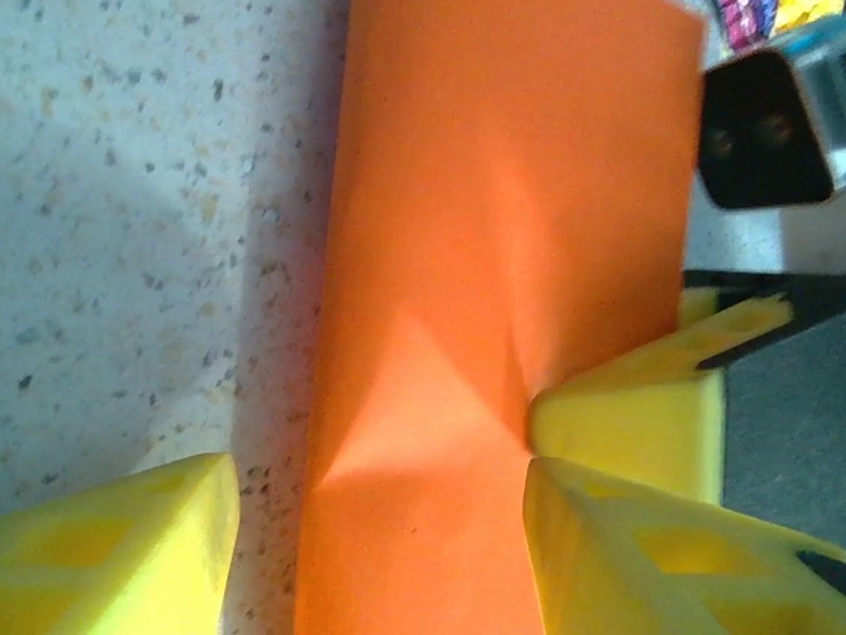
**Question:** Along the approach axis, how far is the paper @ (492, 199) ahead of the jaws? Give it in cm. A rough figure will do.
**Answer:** 5 cm

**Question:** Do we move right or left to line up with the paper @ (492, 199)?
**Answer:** right

